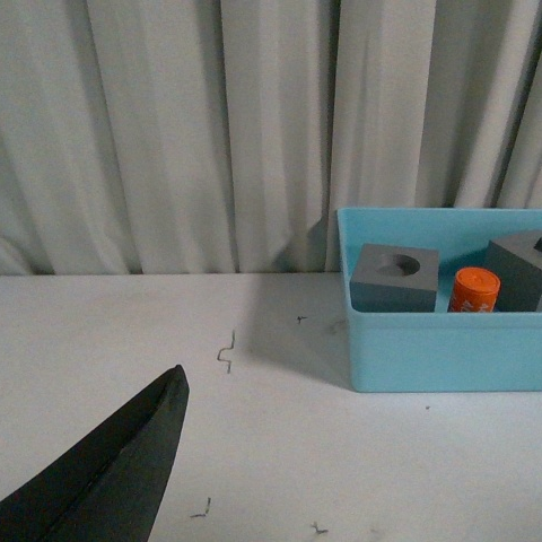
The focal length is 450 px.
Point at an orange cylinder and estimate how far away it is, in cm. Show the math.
Pixel: (474, 294)
Edge pixels: (453, 289), (498, 289)
Size in the image = 498 - 453 = 45 px
True size ~ 4.5 cm
Depth = focal length * true size / size in the image = 450 * 4.5 / 45 = 45.0 cm
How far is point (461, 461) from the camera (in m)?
0.38
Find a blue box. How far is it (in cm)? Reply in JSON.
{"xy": [404, 361], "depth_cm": 41.6}
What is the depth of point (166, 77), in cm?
48.0
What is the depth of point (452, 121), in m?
0.54
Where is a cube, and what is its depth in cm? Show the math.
Pixel: (394, 279)
Edge pixels: (351, 276), (437, 281)
Size in the image = sqrt((437 - 351)**2 + (281 - 276)**2) = 86 px
True size ~ 8.7 cm
Depth = focal length * true size / size in the image = 450 * 8.7 / 86 = 45.5 cm
